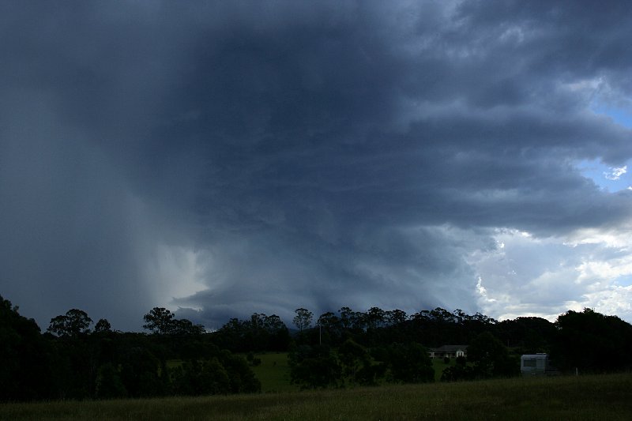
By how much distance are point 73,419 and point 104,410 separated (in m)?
5.19

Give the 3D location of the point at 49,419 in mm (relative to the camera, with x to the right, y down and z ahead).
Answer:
(-12377, 9681, 25000)

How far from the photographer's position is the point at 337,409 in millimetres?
28109

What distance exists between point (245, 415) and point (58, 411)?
10.6m

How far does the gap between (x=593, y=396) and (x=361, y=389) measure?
768 inches

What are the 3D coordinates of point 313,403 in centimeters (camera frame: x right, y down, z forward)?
(-16, 1138, 3178)

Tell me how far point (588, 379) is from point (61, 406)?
113 feet

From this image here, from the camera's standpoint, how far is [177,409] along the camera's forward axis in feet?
99.3

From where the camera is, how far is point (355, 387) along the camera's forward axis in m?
56.0

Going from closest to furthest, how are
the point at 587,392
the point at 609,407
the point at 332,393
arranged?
the point at 609,407 < the point at 587,392 < the point at 332,393

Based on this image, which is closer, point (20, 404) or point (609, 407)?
point (609, 407)

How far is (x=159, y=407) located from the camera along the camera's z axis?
31875 millimetres

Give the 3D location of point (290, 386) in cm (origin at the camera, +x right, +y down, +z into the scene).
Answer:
(-370, 2539, 7762)

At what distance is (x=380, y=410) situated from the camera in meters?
27.6

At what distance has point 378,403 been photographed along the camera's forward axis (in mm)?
30734

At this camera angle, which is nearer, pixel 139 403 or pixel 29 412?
pixel 29 412

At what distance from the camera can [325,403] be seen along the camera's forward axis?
31.7m

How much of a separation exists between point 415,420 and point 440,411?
2948 mm

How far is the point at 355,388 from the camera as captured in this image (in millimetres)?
51250

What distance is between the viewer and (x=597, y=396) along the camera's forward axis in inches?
1144

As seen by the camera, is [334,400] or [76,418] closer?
[76,418]

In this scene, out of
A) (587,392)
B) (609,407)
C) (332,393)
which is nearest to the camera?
(609,407)

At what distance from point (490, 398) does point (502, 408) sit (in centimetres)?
469
